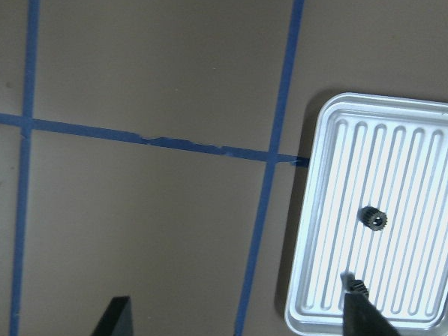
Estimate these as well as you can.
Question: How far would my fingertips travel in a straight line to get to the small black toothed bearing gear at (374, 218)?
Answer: 0.249 meters.

